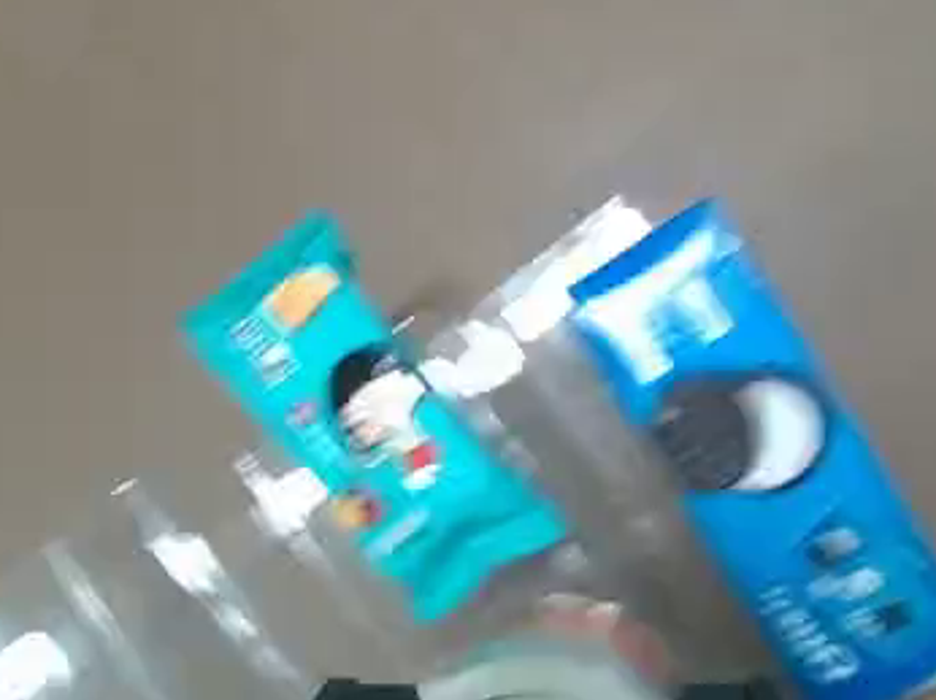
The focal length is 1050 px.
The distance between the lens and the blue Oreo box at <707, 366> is 35 centimeters.
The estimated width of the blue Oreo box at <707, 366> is 6 centimeters.
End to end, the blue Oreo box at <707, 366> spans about 17 centimeters.
